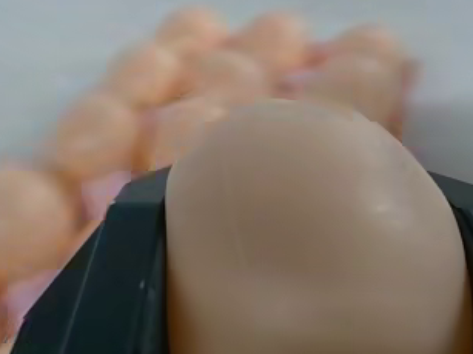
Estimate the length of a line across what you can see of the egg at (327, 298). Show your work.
Real span ≈ 3.5 cm
Edges: (168, 303), (468, 294)
Span in the image = √((468 − 168)² + (303 − 294)²) = 300 px
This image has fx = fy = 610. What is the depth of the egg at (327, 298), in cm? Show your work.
Distance from the camera = focal length × real span / span in the image = 610 × 3.5 / 300 = 7.1 cm
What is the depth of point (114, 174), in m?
0.245
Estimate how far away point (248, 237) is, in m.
0.070
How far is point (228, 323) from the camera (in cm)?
6.8
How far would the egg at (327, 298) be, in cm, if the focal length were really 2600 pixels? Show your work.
Distance from the camera = focal length × real span / span in the image = 2600 × 3.5 / 300 = 30.3 cm
